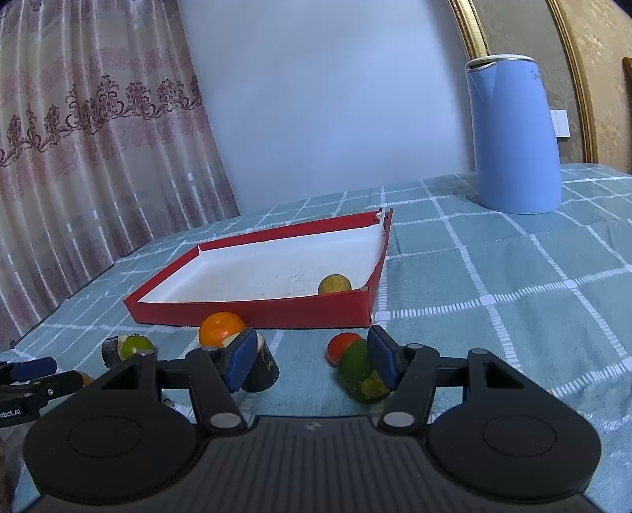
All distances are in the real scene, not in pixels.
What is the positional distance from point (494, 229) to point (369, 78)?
0.874 metres

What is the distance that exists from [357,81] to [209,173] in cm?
87.2

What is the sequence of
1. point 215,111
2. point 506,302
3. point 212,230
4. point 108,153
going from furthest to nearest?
point 215,111, point 108,153, point 212,230, point 506,302

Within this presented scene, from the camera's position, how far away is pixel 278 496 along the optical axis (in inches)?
1.44

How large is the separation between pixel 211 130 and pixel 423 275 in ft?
4.621

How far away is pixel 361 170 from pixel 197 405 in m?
1.148

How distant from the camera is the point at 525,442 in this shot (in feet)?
0.130

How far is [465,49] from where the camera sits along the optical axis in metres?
0.658

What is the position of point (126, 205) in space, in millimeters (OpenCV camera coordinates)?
(-762, -232, 1031)

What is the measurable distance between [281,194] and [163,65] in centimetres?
92.2

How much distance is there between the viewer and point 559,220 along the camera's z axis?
0.282 metres

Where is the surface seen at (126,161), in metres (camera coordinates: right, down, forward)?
(-0.746, -0.404, 0.973)

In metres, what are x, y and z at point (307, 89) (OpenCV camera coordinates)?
(-0.019, -0.692, 1.044)

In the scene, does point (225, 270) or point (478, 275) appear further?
point (225, 270)

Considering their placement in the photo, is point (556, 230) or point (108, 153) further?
point (108, 153)

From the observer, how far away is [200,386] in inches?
2.72

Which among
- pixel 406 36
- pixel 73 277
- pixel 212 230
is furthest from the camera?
pixel 73 277

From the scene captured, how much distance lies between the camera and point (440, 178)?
0.601m

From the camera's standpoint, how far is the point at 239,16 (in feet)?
3.192

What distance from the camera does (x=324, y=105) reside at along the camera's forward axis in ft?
3.441

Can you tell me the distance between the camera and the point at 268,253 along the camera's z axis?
431 millimetres

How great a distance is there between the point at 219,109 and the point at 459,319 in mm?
1436

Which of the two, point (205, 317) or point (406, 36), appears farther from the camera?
point (406, 36)
